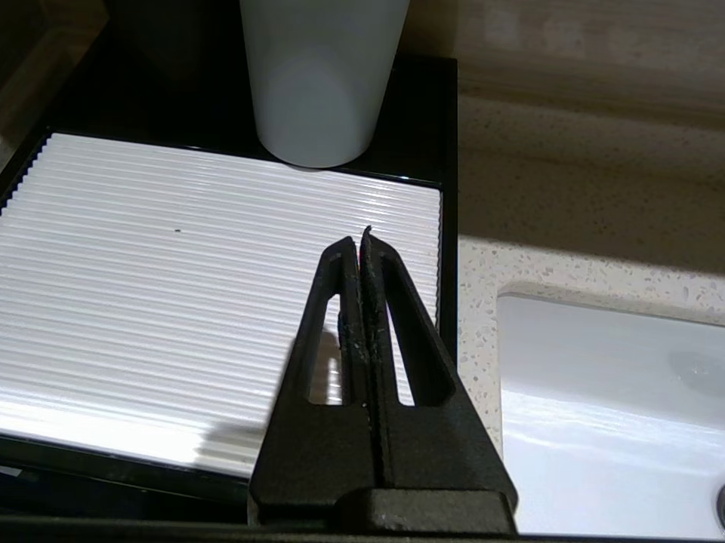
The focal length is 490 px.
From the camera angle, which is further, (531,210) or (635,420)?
(635,420)

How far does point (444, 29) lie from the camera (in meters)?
0.297

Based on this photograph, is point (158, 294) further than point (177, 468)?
Yes

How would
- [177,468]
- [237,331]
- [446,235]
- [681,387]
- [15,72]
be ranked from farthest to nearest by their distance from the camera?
[681,387], [15,72], [446,235], [237,331], [177,468]

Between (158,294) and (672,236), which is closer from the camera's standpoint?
(158,294)

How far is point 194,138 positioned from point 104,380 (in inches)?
5.05

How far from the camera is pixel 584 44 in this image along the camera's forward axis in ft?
0.970

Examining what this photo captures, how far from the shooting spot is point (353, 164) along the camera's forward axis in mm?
241

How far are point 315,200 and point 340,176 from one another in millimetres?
20

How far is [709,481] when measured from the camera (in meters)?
0.391

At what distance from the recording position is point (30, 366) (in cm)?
16.7

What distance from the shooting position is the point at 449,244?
22.3cm

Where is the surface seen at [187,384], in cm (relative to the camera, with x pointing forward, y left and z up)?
(17.1, 6.3, -4.1)

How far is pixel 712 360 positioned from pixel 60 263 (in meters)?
0.385

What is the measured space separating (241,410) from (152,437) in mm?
31

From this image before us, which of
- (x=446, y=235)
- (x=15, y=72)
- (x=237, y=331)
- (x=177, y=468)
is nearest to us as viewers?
(x=177, y=468)

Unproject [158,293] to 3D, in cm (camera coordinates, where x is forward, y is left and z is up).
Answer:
(19.0, 8.2, -0.9)

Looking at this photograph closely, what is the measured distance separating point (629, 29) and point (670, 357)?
0.673 feet

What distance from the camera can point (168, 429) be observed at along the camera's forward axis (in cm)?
16.1

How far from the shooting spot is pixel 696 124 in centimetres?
32.8

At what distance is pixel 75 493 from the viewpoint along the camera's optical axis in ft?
0.505

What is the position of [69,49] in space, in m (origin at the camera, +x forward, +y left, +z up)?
(0.320, 0.201, 0.153)

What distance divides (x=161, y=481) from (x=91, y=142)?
6.66 inches
